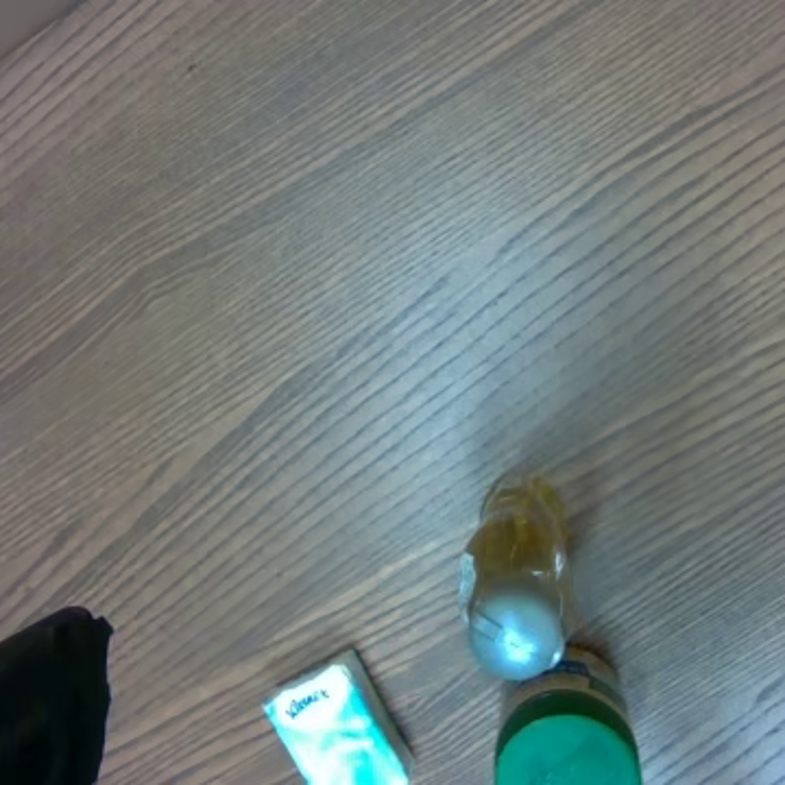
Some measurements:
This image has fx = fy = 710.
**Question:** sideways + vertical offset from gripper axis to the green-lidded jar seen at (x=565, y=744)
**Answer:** 3.7 cm right and 19.8 cm down

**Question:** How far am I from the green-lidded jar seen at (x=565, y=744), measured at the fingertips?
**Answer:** 24.8 cm

